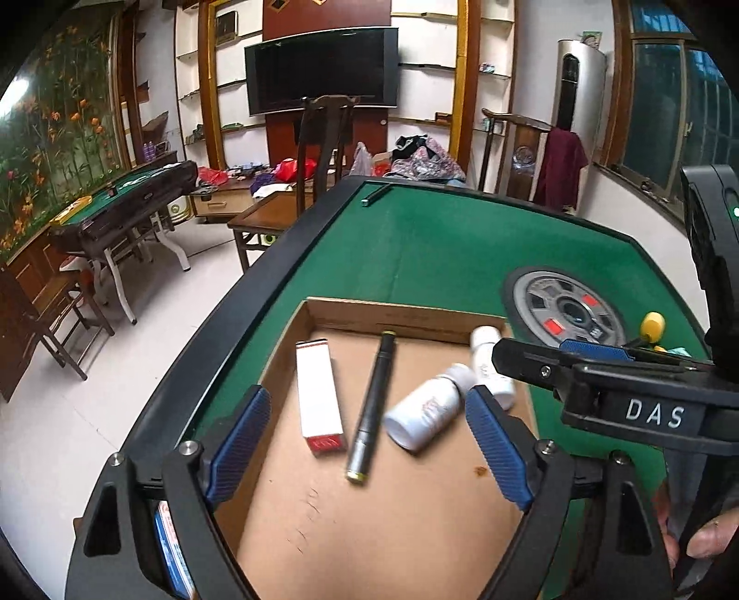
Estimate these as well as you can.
Question: depth from camera for the shallow cardboard box at column 407, row 319
Round it.
Answer: Somewhere near 11 in.

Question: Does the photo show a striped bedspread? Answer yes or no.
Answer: No.

Question: How much distance separates the camera from the dark stick at column 377, row 197? Round it.
Answer: Roughly 22 in.

Question: Say the depth of the dark pen at column 371, row 405. Round it.
Answer: 8 in.

